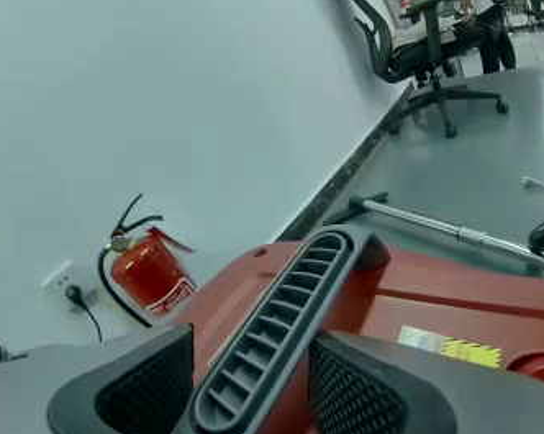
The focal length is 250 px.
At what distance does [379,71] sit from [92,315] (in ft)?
5.083

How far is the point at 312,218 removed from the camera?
0.941m

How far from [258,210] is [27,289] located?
651mm

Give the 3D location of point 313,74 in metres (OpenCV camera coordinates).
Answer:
(0.187, -0.606, 0.958)

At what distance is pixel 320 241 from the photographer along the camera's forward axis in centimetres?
12.8

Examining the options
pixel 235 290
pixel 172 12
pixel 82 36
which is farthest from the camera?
pixel 172 12

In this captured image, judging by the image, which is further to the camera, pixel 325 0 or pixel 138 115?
pixel 325 0

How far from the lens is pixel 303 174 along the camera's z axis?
0.924 m

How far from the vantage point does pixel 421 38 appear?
0.878 metres

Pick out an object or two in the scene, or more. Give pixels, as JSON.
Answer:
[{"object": "metal wand", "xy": [503, 244]}]

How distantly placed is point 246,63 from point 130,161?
504mm

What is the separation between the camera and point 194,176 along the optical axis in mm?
633

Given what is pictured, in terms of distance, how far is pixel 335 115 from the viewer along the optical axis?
1.060m

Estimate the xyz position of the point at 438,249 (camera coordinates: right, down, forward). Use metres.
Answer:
(0.443, 0.090, 0.599)

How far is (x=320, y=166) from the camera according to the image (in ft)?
3.238

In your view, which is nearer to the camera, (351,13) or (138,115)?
(138,115)

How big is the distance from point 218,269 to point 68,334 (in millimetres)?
424

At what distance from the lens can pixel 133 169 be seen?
0.526 m
